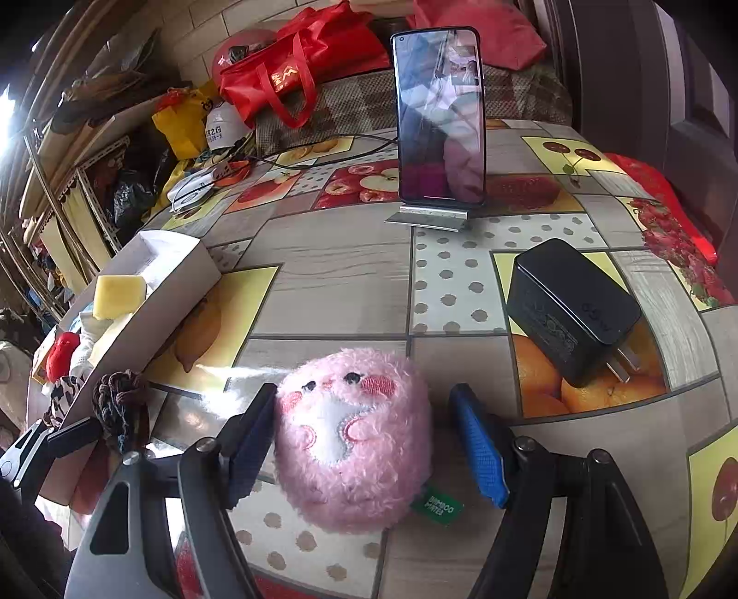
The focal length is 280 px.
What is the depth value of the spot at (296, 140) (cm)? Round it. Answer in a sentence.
The spot at (296, 140) has a depth from the camera of 58 cm.

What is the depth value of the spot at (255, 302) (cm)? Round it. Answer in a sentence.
The spot at (255, 302) has a depth from the camera of 20 cm.

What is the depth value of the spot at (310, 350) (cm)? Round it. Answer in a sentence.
The spot at (310, 350) has a depth from the camera of 16 cm.

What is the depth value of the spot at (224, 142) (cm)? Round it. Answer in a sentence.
The spot at (224, 142) has a depth from the camera of 66 cm.

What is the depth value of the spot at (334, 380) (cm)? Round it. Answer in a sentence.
The spot at (334, 380) has a depth from the camera of 10 cm.

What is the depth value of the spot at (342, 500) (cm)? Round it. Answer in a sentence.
The spot at (342, 500) has a depth from the camera of 7 cm.

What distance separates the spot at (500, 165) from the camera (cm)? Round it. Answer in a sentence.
The camera sees the spot at (500, 165) at a depth of 26 cm.

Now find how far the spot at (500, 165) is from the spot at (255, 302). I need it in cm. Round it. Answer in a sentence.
Going straight from the spot at (255, 302) to the spot at (500, 165) covers 29 cm.

